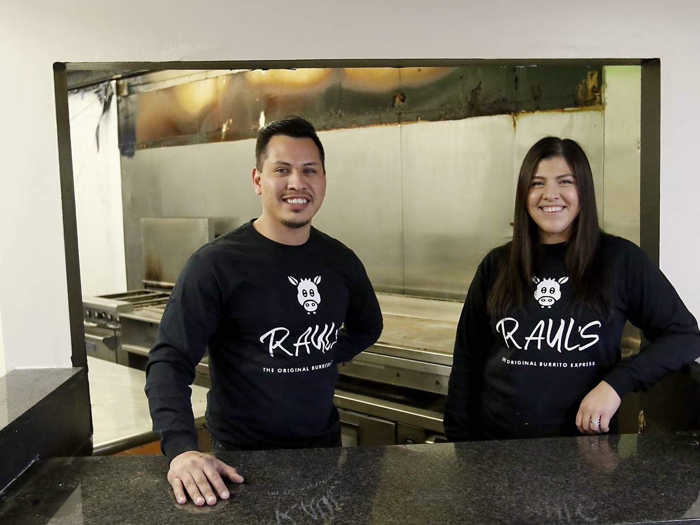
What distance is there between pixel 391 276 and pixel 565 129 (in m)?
1.22

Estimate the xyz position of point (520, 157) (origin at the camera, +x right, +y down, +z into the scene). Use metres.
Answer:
(0.80, -0.49, 3.01)

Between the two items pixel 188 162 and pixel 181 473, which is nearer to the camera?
pixel 181 473

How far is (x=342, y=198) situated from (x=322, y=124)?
0.44m

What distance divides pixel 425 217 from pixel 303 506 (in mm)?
2403

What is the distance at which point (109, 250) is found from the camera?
203 inches

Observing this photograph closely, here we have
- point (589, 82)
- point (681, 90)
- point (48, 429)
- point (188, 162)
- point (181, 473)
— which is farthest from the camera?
point (188, 162)

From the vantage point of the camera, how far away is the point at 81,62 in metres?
1.64

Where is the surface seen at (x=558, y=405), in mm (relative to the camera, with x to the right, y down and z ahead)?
(496, 340, 1514)

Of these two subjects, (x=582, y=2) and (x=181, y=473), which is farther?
(x=582, y=2)

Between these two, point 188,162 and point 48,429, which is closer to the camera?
point 48,429

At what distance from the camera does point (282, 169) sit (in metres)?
1.58

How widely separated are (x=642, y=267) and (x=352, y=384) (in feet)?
5.47

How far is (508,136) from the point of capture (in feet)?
9.96

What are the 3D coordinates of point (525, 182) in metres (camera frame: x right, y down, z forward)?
(0.43, -0.20, 1.56)

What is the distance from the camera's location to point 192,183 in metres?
4.46

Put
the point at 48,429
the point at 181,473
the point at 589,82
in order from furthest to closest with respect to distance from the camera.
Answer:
the point at 589,82
the point at 48,429
the point at 181,473

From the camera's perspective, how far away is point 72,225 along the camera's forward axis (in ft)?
5.62

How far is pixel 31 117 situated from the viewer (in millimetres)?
1632

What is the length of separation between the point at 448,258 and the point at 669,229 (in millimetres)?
1578

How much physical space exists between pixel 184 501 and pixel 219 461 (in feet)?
0.35

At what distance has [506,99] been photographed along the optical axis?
3012 mm

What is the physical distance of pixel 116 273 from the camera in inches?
202
